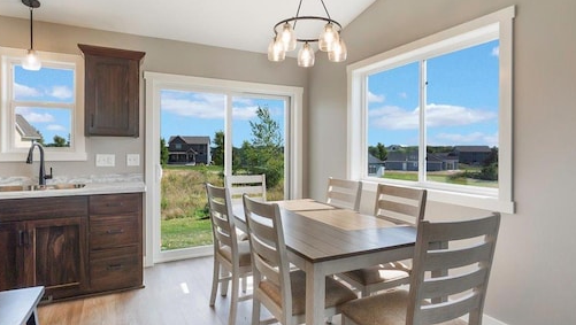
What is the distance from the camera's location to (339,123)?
3.91 m

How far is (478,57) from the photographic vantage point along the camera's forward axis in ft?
8.62

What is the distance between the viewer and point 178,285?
3131 millimetres

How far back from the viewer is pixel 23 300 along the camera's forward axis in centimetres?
141

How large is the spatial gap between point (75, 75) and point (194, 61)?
46.3 inches

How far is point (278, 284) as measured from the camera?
1759mm

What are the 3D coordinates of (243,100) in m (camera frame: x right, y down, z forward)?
(-0.54, -0.75, 4.12)

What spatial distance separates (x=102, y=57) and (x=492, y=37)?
3.21 m

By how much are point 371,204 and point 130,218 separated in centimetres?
223

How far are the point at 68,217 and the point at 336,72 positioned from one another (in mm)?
2975

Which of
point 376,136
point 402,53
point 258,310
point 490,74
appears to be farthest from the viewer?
point 376,136

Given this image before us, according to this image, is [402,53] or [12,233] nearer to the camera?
[12,233]

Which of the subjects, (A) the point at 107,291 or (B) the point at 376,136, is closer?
(A) the point at 107,291

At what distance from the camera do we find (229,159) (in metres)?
4.04

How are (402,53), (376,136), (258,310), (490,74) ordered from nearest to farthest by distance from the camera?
1. (258,310)
2. (490,74)
3. (402,53)
4. (376,136)

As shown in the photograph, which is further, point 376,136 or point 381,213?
point 376,136

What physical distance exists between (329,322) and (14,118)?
3248 mm

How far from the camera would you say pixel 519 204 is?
229 centimetres

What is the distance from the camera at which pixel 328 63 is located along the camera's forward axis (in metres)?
4.05

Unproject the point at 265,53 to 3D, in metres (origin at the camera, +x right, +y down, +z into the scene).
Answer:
(-0.28, -1.32, 4.11)

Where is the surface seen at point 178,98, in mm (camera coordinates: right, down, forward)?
(-1208, -714, 3769)

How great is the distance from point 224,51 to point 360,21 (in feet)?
5.03

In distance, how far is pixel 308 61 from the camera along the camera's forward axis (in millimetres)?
2345
